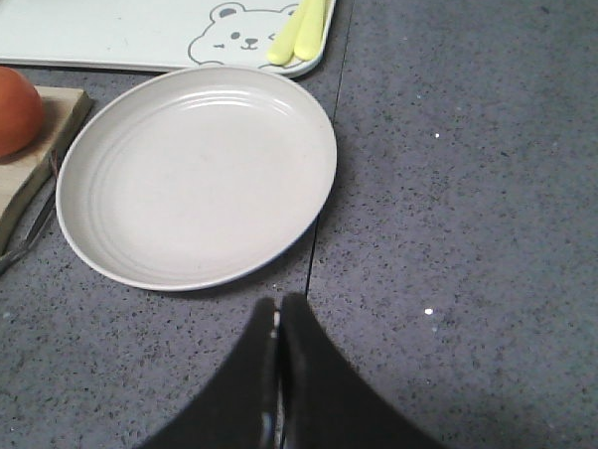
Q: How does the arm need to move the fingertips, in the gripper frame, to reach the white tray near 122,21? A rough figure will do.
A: Left by 15 centimeters, up by 7 centimeters, forward by 42 centimeters.
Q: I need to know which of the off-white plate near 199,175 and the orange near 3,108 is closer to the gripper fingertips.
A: The off-white plate.
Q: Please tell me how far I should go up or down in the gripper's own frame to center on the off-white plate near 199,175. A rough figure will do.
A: Down by 4 centimeters.
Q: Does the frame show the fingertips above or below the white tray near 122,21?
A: Below.
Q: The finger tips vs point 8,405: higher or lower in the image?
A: Higher.
